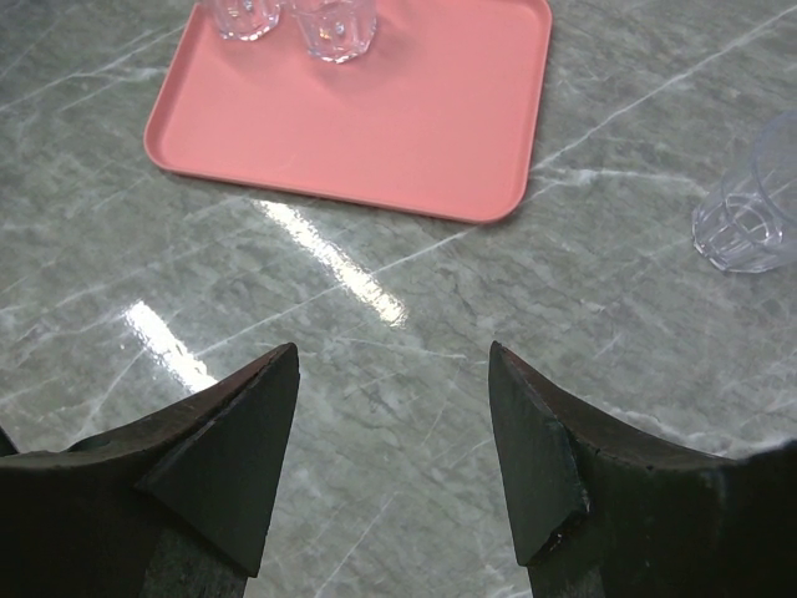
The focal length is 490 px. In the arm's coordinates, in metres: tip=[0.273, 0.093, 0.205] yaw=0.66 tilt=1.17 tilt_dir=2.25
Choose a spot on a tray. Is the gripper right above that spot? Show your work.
Tray: at (419, 127)
Spot straight below the gripper: (418, 404)
Error right in the image ≈ 0.001 m
Error up in the image ≈ 0.217 m
Image right, in the arm's axes = (cos(yaw), sin(yaw)) = (cos(0.66), sin(0.66)) = (0.790, 0.613)
Image up, in the arm's axes = (-sin(yaw), cos(yaw)) = (-0.613, 0.790)
Move = error right × image right + error up × image up = 0.001 × (0.790, 0.613) + 0.217 × (-0.613, 0.790) = (-0.132, 0.172) m
Target = tip + move = (0.273, 0.093) + (-0.132, 0.172) = (0.141, 0.265) m
Length of the move = √((-0.132)² + 0.172²) = 0.217 m
Lined up (within 0.02 m)? 0.217 ≥ 0.02, so no
